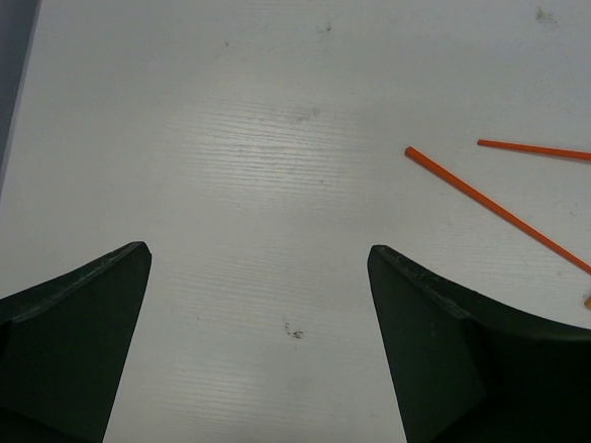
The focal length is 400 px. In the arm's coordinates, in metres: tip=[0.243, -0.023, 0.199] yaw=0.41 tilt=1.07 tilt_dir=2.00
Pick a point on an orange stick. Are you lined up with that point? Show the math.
Orange stick: at (499, 212)
Spot straight below the gripper: (276, 268)
Error right in the picture: about 0.185 m
Error up in the picture: about 0.045 m
Picture right, in the arm's axes = (cos(yaw), sin(yaw)) = (cos(0.41), sin(0.41)) = (0.917, 0.399)
Picture up, in the arm's axes = (-sin(yaw), cos(yaw)) = (-0.399, 0.917)
Move = error right * picture right + error up * picture up = 0.185 * (0.917, 0.399) + 0.045 * (-0.399, 0.917) = (0.152, 0.115) m
New position = tip + move = (0.243, -0.023) + (0.152, 0.115) = (0.395, 0.092) m
Length of the move = sqrt(0.152^2 + 0.115^2) = 0.191 m
Lined up (within 0.02 m)? 0.191 >= 0.02, so no
